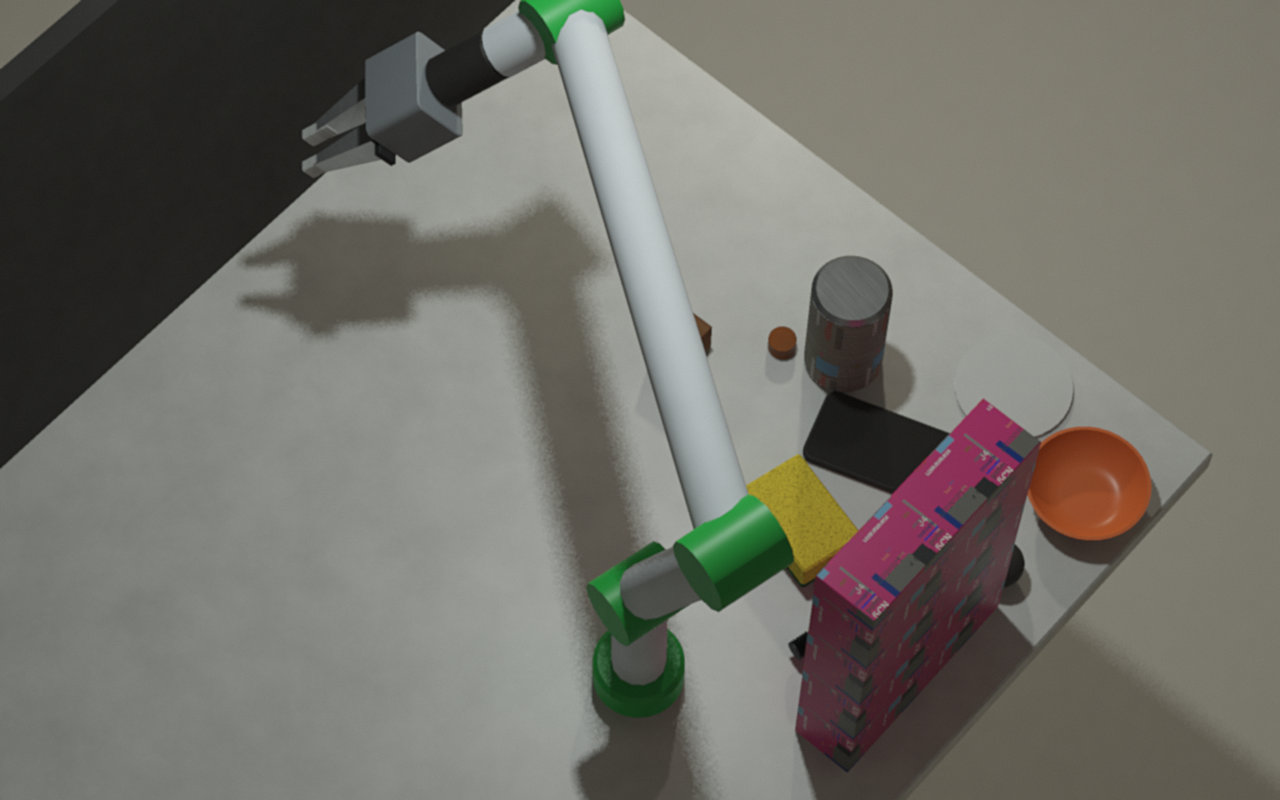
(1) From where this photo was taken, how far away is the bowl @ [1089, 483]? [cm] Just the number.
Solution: 269
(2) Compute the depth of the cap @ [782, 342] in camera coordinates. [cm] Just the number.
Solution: 274
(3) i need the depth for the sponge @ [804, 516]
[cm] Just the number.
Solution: 265
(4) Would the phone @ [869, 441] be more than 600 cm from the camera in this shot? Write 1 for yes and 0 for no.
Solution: 0
